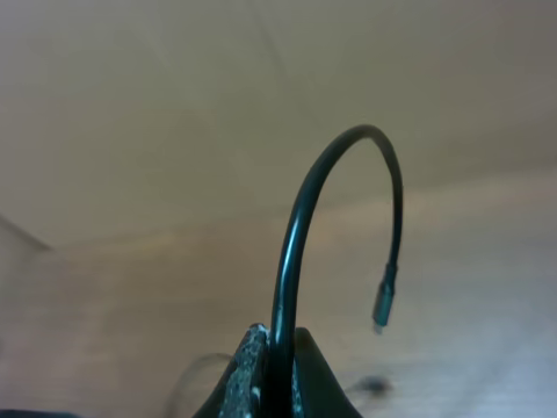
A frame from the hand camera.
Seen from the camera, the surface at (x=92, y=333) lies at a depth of 69.7 centimetres.
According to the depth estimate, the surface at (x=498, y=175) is 49.9 centimetres from the camera.
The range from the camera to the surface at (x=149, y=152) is 62.0 centimetres.
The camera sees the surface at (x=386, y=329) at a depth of 45.1 centimetres.
